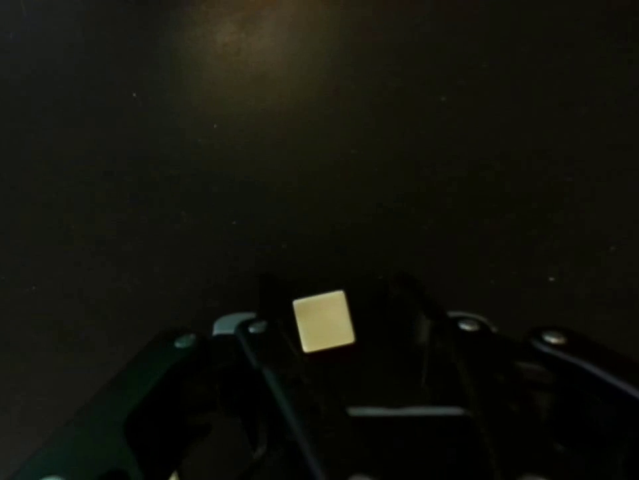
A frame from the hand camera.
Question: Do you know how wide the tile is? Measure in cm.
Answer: approximately 2.0 centimeters

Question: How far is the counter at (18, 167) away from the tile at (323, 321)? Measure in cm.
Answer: approximately 12.8 centimeters

